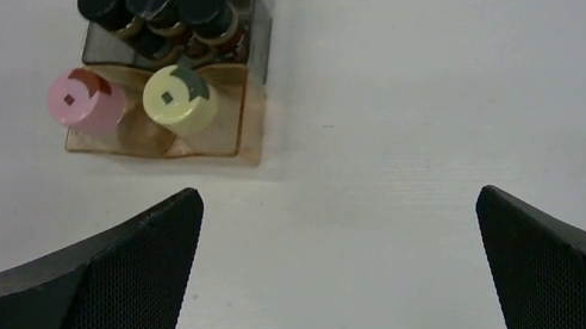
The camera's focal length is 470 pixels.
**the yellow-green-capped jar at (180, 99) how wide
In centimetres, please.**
Around 5.7 cm across.

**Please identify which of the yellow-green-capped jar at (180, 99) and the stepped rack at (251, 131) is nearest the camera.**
The yellow-green-capped jar, I think.

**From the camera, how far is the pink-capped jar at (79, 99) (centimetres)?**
Close to 35.7 cm.

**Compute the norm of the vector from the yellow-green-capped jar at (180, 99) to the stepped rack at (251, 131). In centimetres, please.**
It comes to 7.9 cm.

